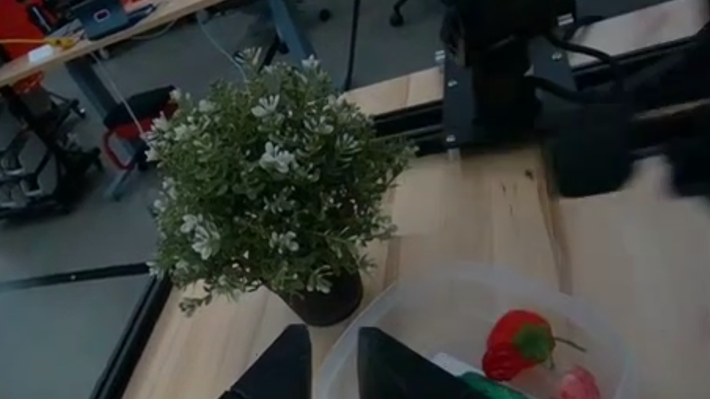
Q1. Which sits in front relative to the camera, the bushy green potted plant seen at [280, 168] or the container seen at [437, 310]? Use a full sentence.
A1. Comparing the bushy green potted plant seen at [280, 168] with the container seen at [437, 310], the nearer to the camera is the bushy green potted plant.

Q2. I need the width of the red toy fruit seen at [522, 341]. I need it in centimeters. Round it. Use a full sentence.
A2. The red toy fruit seen at [522, 341] is approximately 5 cm in width.

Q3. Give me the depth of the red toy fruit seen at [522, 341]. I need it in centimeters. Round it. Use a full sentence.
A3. The red toy fruit seen at [522, 341] is at a depth of 32 cm.

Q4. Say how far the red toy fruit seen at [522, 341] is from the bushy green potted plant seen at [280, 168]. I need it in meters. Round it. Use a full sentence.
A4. The distance of the red toy fruit seen at [522, 341] from the bushy green potted plant seen at [280, 168] is about 0.18 m.

